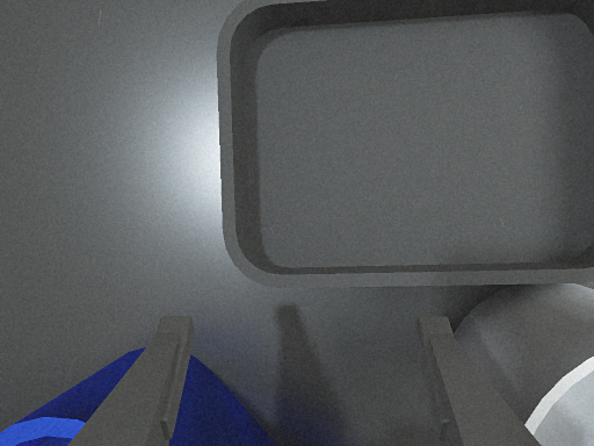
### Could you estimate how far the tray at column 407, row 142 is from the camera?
As far as I can tell, the tray at column 407, row 142 is 23.7 cm from the camera.

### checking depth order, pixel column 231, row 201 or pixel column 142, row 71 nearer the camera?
In the comparison between pixel column 231, row 201 and pixel column 142, row 71, the closer to the camera is pixel column 231, row 201.

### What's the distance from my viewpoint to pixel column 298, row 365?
The range from the camera to pixel column 298, row 365 is 24.7 cm.

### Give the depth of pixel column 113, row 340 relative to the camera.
The camera is separated from pixel column 113, row 340 by 25.6 cm.

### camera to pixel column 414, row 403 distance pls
The range from the camera to pixel column 414, row 403 is 24.2 cm.

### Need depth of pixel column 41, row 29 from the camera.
The depth of pixel column 41, row 29 is 25.7 cm.

